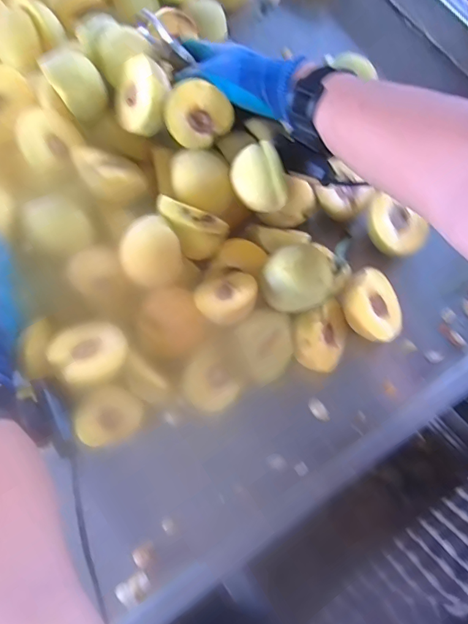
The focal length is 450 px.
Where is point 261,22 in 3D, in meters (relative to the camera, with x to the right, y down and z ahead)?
(0.040, -0.399, 0.625)

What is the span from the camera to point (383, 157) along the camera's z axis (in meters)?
0.347

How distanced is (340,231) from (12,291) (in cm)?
33.4

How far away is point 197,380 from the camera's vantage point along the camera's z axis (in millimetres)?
434

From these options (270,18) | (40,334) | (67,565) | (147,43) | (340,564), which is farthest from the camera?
(270,18)

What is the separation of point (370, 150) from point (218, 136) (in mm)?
168

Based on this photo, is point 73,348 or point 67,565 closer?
point 67,565

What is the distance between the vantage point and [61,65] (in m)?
0.451

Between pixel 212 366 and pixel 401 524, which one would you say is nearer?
pixel 212 366

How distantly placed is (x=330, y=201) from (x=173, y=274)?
0.607 ft

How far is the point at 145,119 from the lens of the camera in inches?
17.71

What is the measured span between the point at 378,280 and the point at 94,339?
0.932ft

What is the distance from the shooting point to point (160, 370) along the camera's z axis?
429 mm

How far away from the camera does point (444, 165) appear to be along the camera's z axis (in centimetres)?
30.0

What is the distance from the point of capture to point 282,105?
1.412 ft

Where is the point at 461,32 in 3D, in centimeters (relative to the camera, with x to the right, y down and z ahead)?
(28.0, -34.3, 53.5)

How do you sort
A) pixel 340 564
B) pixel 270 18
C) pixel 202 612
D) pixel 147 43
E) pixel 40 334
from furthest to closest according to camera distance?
pixel 270 18 > pixel 340 564 > pixel 147 43 > pixel 40 334 > pixel 202 612

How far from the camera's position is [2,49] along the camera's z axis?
53.3 cm

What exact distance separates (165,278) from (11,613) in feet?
0.894

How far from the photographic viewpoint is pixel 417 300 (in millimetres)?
470

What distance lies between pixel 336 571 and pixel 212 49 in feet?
2.031

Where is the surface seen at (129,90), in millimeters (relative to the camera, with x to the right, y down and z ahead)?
(-104, -224, 467)
